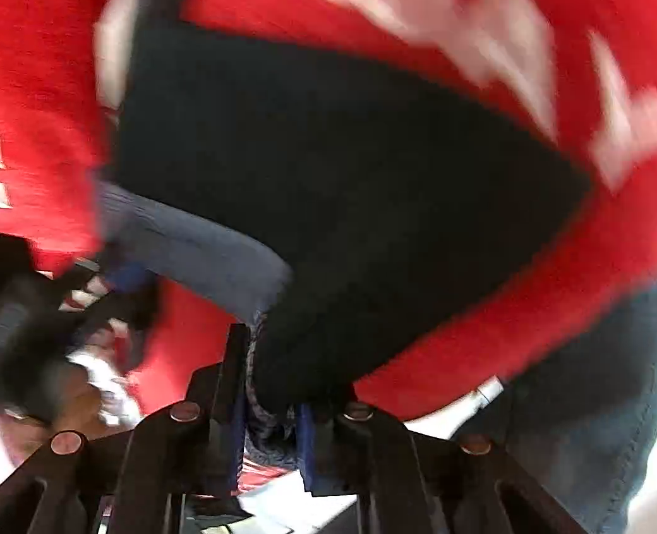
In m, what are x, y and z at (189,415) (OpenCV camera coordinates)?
(-0.030, 0.034, 0.080)

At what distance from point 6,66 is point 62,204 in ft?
0.878

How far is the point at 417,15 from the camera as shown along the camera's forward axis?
0.328 feet

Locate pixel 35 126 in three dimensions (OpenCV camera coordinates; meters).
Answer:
(-0.384, -0.184, 0.386)

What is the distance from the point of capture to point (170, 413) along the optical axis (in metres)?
0.079

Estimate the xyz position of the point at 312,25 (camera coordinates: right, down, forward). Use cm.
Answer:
(-0.3, -9.1, 12.8)

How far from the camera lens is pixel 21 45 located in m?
0.294

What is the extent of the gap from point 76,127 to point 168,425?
19.47 inches

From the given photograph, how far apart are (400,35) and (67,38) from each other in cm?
42.1

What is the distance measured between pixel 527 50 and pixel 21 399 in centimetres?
31.6

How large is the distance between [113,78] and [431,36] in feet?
1.442

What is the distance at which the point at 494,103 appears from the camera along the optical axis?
0.331 feet

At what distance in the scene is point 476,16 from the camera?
9.0 centimetres

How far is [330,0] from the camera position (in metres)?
0.118

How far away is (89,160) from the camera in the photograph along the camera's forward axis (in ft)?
1.531

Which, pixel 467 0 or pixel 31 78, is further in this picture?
pixel 31 78

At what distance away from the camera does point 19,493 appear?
1.89 inches

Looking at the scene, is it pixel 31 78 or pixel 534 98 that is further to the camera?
pixel 31 78

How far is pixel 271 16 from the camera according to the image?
0.463ft

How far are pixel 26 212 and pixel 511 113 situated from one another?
700mm
